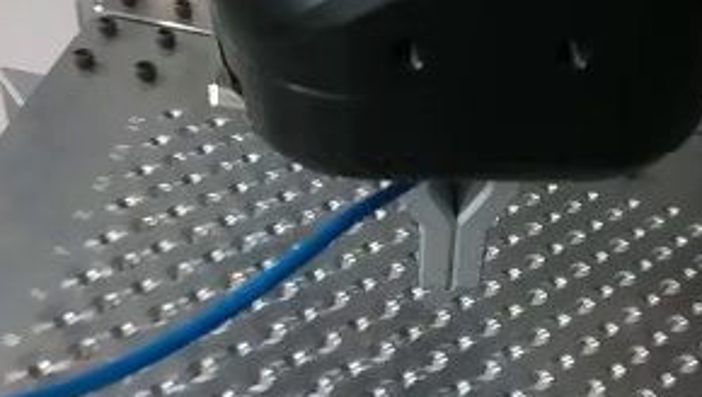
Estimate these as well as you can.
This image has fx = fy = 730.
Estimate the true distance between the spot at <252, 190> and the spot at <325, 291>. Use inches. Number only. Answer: 2.4
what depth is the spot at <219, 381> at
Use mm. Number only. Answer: 250
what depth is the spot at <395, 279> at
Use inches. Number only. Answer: 11.5
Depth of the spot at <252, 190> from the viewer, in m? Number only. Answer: 0.318
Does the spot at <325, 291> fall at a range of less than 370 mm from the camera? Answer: Yes.
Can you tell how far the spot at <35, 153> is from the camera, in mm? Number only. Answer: 317
